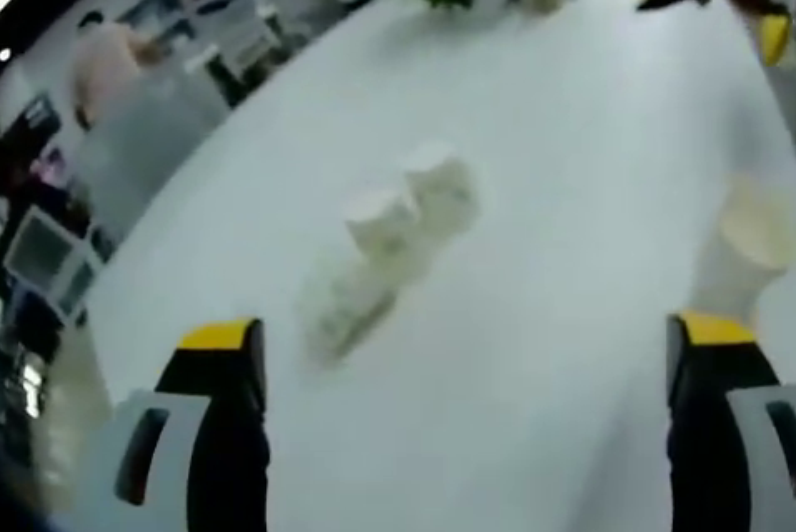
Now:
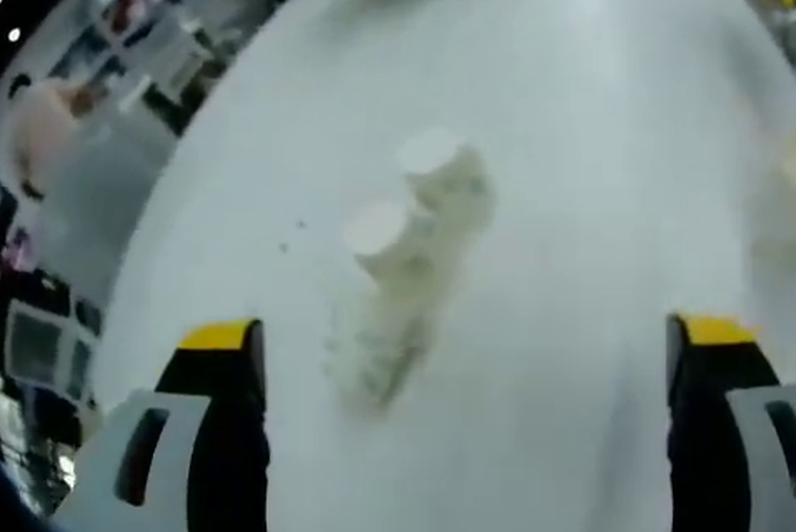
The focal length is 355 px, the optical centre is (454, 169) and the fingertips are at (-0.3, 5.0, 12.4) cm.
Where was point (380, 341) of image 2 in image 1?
[349, 292]
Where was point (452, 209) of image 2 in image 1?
[433, 207]
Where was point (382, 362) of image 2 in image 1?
[345, 313]
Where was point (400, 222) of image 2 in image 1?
[388, 204]
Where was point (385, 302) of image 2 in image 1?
[364, 270]
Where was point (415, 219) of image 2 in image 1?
[400, 206]
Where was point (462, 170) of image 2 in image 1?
[448, 177]
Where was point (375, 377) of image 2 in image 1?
[334, 323]
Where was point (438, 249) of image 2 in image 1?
[416, 237]
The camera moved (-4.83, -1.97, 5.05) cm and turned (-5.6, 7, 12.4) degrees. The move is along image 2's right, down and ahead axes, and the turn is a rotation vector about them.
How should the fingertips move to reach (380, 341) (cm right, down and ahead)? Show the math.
Match in image 1: (349, 292)
Lens distortion: large, but it mostly cancels out here
With the camera's turn undone = (349, 292) rotated by (5.6, -7, -12.4) degrees = (330, 283)
Disparity in y = 283 - 341 = -58 px
Pixels from centre = 283 - 169 = 114 px
Depth = (focal length * move down - pixels from centre * move ahead) / disparity = (355 * (-1.97) - 114 * 5.05) / (-58) = (-699.35 - 575.7) / (-58) = -1275.05 / (-58) = 22.0 cm
Right of the camera: about -5.1 cm
Down from the camera: about 11.7 cm
Offset = (right, down, depth) - fingertips = (-5.1, 11.7, 22.0) - (-0.3, 5.0, 12.4) = (-4.8, 6.7, 9.6) cm
Would the fingertips close on that exact spot? no
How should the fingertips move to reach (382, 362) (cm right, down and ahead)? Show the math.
Match in image 1: (345, 313)
Lens distortion: too large to triangulate
Estimated depth: about 21.3 cm
Right of the camera: about -5.0 cm
Down from the camera: about 13.1 cm
Offset = (right, down, depth) - fingertips = (-5.0, 13.1, 21.3) - (-0.3, 5.0, 12.4) = (-4.7, 8.1, 8.9) cm
Would the fingertips close on that exact spot? no
